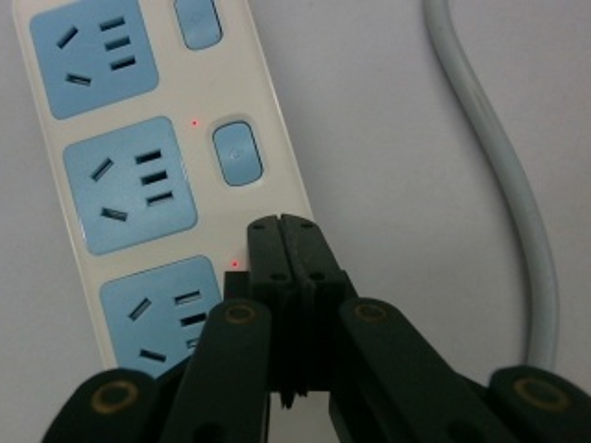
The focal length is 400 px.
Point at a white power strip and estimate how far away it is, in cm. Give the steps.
Position in the image: (133, 167)
Edges: (58, 195), (286, 133)
Span in pixels = √((286 - 58)² + (195 - 133)²) = 236 px
Actual span ≈ 7.0 cm
Depth = focal length × actual span / span in pixels = 400 × 7.0 / 236 = 11.9 cm
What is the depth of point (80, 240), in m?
0.12
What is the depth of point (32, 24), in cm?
12.3
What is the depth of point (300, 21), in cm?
14.7
